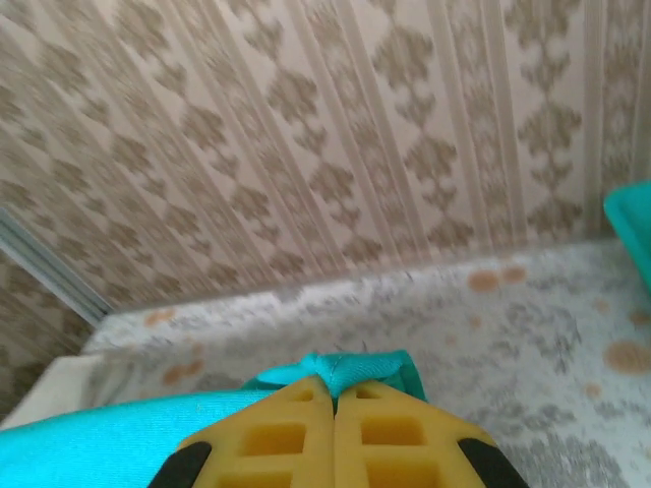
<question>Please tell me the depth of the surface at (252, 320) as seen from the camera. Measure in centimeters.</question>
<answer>Around 66.4 cm</answer>
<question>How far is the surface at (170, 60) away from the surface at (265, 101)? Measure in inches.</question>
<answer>Around 5.0 in</answer>
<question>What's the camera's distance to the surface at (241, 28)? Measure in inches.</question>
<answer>Around 17.8 in</answer>
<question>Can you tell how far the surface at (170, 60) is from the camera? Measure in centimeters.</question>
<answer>Around 49.3 cm</answer>
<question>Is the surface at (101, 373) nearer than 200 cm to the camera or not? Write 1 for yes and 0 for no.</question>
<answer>1</answer>
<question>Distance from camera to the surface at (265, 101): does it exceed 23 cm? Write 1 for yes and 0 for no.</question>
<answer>1</answer>
